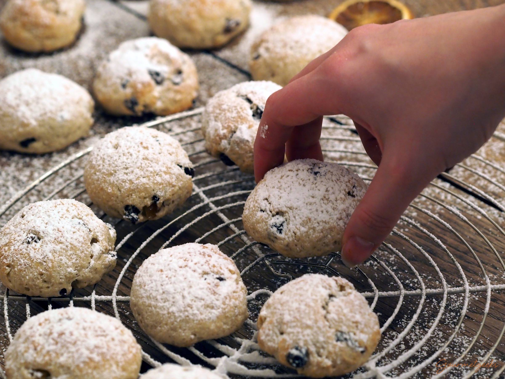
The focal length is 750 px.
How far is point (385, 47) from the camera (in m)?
0.295
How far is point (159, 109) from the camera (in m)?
0.469
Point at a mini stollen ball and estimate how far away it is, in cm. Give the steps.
Pixel: (303, 207)
Edges: (245, 229), (364, 184)
Apparent size = √((364 - 245)² + (229 - 184)²) = 127 px
Actual size ≈ 5.8 cm
Distance from the camera = focal length × actual size / apparent size = 750 × 5.8 / 127 = 34.3 cm
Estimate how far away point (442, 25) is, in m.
0.281
